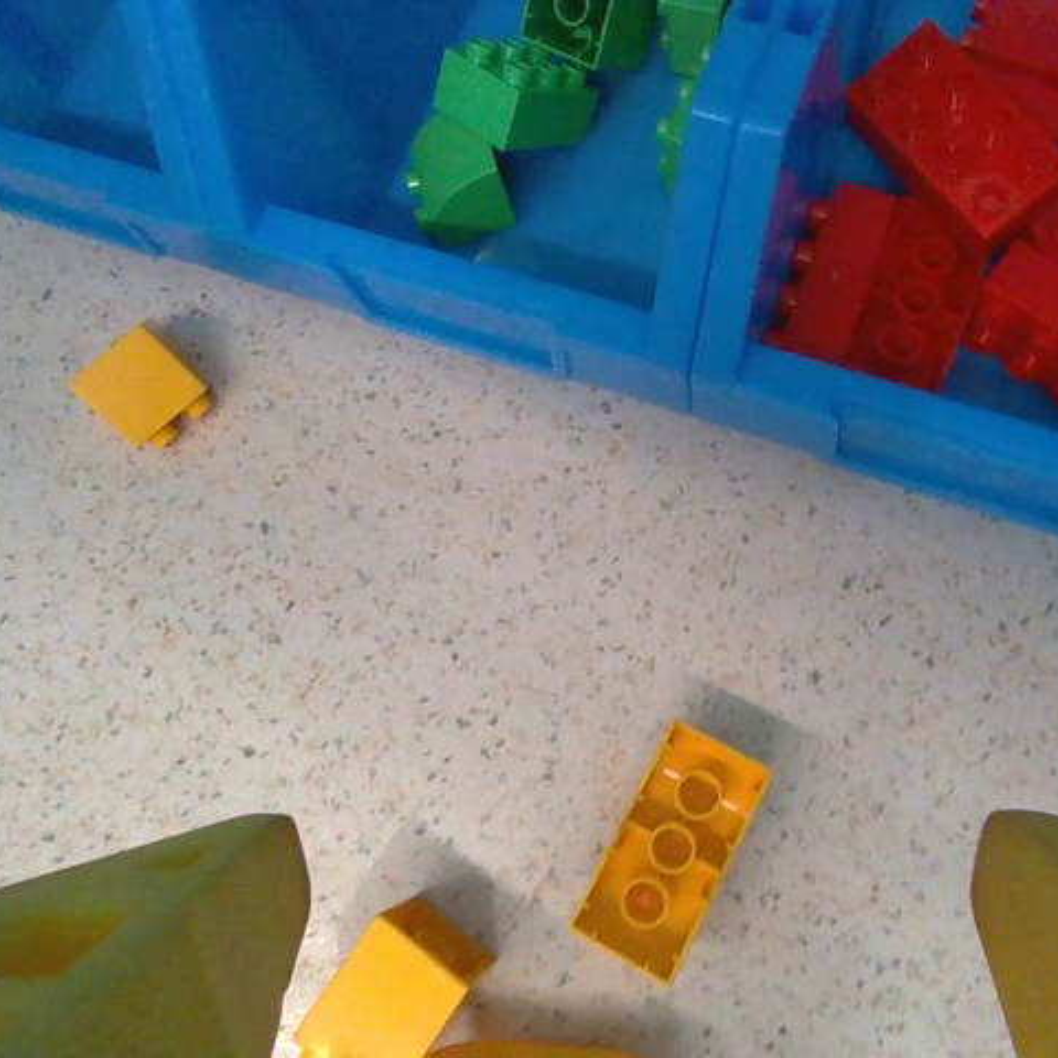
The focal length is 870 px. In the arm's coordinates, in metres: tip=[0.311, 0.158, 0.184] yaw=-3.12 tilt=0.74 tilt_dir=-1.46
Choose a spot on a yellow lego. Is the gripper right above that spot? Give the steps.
Yellow lego: at (649, 902)
Going straight down, the gripper lands at: (680, 815)
Gap right in the image ≈ -0.009 m
Gap up in the image ≈ -0.023 m
Image right, in the arm's axes = (cos(yaw), sin(yaw)) = (cos(-3.12), sin(-3.12)) = (-1.000, -0.022)
Image up, in the arm's axes = (-sin(yaw), cos(yaw)) = (0.022, -1.000)
Move = gap right * image right + gap up * image up = -0.009 * (-1.000, -0.022) + (-0.023) * (0.022, -1.000) = (0.008, 0.023) m
New position = tip + move = (0.311, 0.158) + (0.008, 0.023) = (0.319, 0.181) m
Distance to move = sqrt(0.008^2 + 0.023^2) = 0.024 m
Lined up (within 0.02 m)? 0.024 >= 0.02, so no
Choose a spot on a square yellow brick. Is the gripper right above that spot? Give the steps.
Square yellow brick: at (397, 990)
Going straight down, the gripper lands at: (680, 815)
Gap right in the image ≈ -0.075 m
Gap up in the image ≈ -0.043 m
Image right, in the arm's axes = (cos(yaw), sin(yaw)) = (cos(-3.12), sin(-3.12)) = (-1.000, -0.022)
Image up, in the arm's axes = (-sin(yaw), cos(yaw)) = (0.022, -1.000)
Move = gap right * image right + gap up * image up = -0.075 * (-1.000, -0.022) + (-0.043) * (0.022, -1.000) = (0.074, 0.045) m
New position = tip + move = (0.311, 0.158) + (0.074, 0.045) = (0.385, 0.203) m
Distance to move = sqrt(0.074^2 + 0.045^2) = 0.087 m
Lined up (within 0.02 m)? 0.087 >= 0.02, so no
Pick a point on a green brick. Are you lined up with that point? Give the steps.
Green brick: at (457, 181)
Going straight down, the gripper lands at: (680, 815)
Gap right in the image ≈ -0.070 m
Gap up in the image ≈ 0.204 m
Image right, in the arm's axes = (cos(yaw), sin(yaw)) = (cos(-3.12), sin(-3.12)) = (-1.000, -0.022)
Image up, in the arm's axes = (-sin(yaw), cos(yaw)) = (0.022, -1.000)
Move = gap right * image right + gap up * image up = -0.070 * (-1.000, -0.022) + 0.204 * (0.022, -1.000) = (0.074, -0.202) m
New position = tip + move = (0.311, 0.158) + (0.074, -0.202) = (0.385, -0.044) m
Distance to move = sqrt(0.074^2 + (-0.202)^2) = 0.215 m
Lined up (within 0.02 m)? 0.215 >= 0.02, so no
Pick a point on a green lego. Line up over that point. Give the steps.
Green lego: at (505, 89)
Going straight down, the gripper lands at: (680, 815)
Gap right in the image ≈ -0.049 m
Gap up in the image ≈ 0.221 m
Image right, in the arm's axes = (cos(yaw), sin(yaw)) = (cos(-3.12), sin(-3.12)) = (-1.000, -0.022)
Image up, in the arm's axes = (-sin(yaw), cos(yaw)) = (0.022, -1.000)
Move = gap right * image right + gap up * image up = -0.049 * (-1.000, -0.022) + 0.221 * (0.022, -1.000) = (0.054, -0.220) m
New position = tip + move = (0.311, 0.158) + (0.054, -0.220) = (0.365, -0.062) m
Distance to move = sqrt(0.054^2 + (-0.220)^2) = 0.227 m
Lined up before the move (within 0.02 m)? 0.227 >= 0.02, so no
